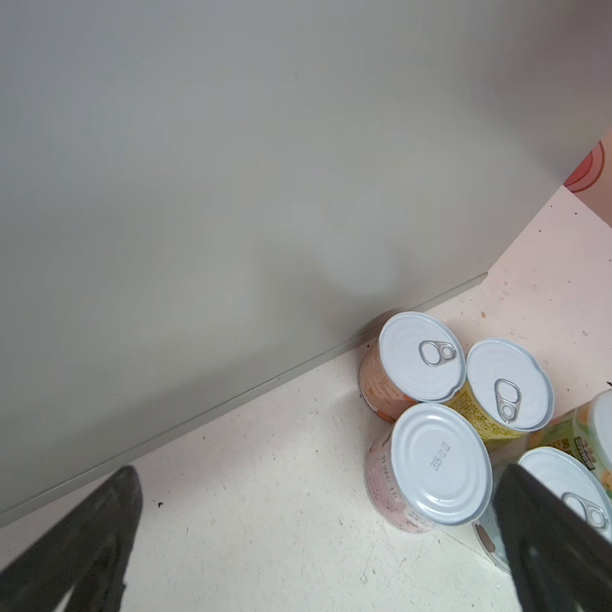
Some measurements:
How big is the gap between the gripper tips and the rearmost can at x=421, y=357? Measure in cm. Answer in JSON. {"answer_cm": 22.1}
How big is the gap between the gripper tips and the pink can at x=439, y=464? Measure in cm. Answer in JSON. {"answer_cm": 19.3}
